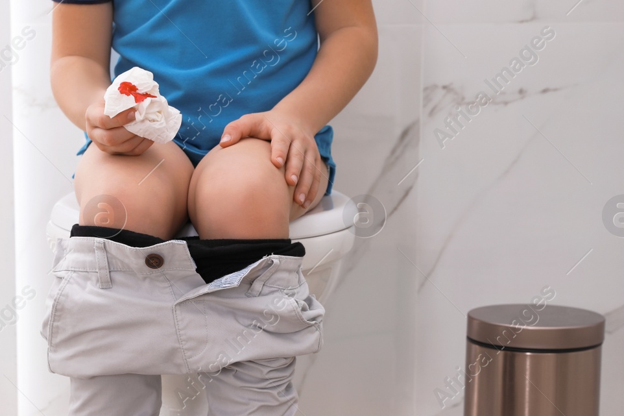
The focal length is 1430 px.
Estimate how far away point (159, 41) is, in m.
1.688
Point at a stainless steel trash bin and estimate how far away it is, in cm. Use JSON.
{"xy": [530, 415], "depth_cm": 176.9}
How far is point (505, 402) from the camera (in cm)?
177.9
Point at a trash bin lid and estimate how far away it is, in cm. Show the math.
Position in the image: (536, 327)
Endpoints: (468, 324), (604, 329)
Apparent size = sqrt((604 - 468)**2 + (329 - 324)**2) = 136 px
Physical size ~ 16.9 cm
Depth = focal length * physical size / apparent size = 1430 * 16.9 / 136 = 177.7 cm
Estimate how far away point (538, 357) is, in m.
1.764
